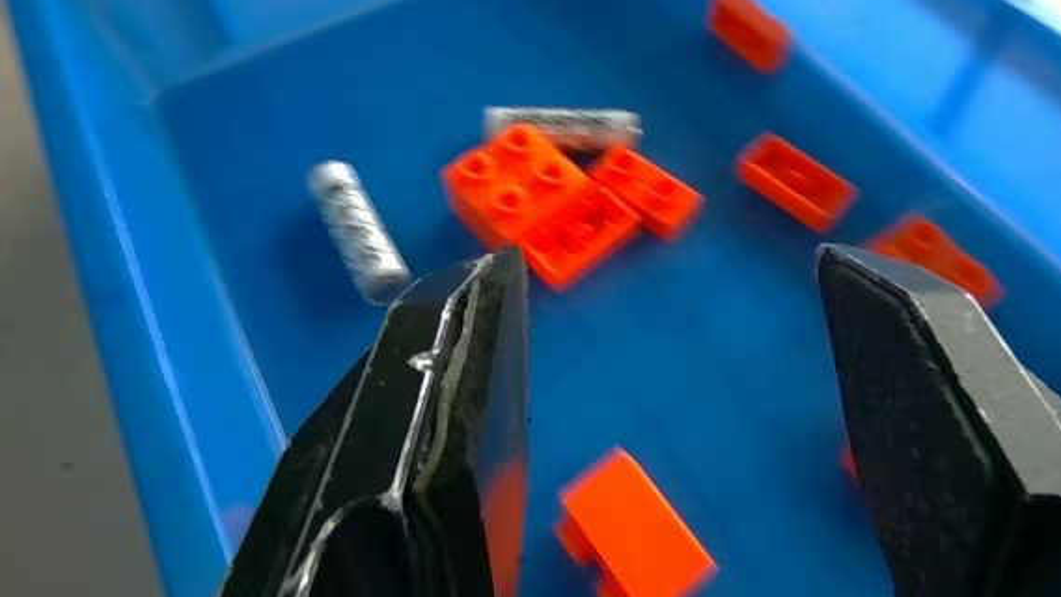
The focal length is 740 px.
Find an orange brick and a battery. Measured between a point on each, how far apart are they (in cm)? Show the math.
Orange brick: pixel (657, 194), depth ~ 21.2 cm
Battery: pixel (375, 263), depth ~ 19.8 cm
Gap in the image plane ~ 7.9 cm
Depth gap = 21.2 - 19.8 = 1.4 cm
Distance = sqrt(gap in the image plane**2 + depth gap**2) = sqrt(7.9**2 + 1.4**2) = 8.0 cm
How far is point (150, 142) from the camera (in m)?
0.234
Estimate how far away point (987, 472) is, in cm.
6.1
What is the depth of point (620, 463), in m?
0.164
